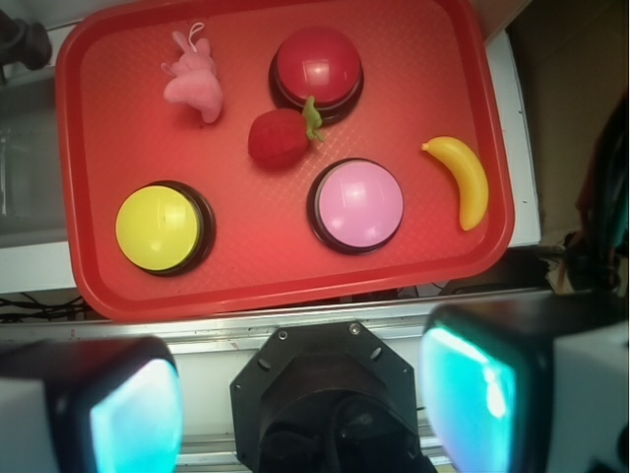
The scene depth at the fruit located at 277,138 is 27 cm.
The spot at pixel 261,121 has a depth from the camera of 27 cm.
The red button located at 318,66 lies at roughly 27 cm from the camera.
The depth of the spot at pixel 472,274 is 29 cm.
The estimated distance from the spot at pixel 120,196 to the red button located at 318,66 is 22 cm.
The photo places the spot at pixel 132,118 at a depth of 31 cm.
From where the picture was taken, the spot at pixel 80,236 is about 29 cm away.
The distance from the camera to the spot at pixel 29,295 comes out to 30 cm.
